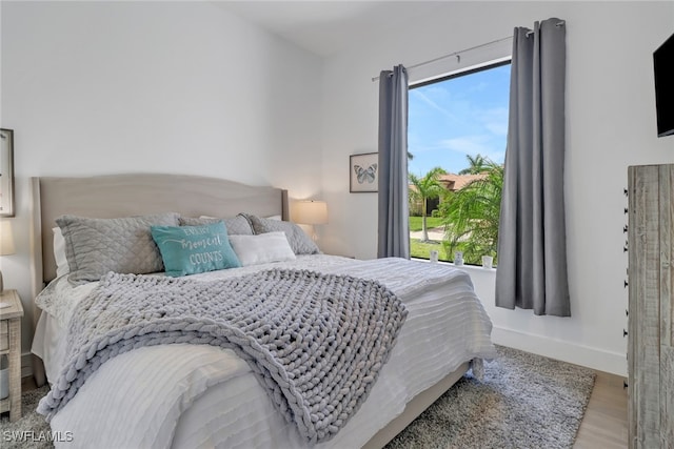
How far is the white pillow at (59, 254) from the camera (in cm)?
209.8
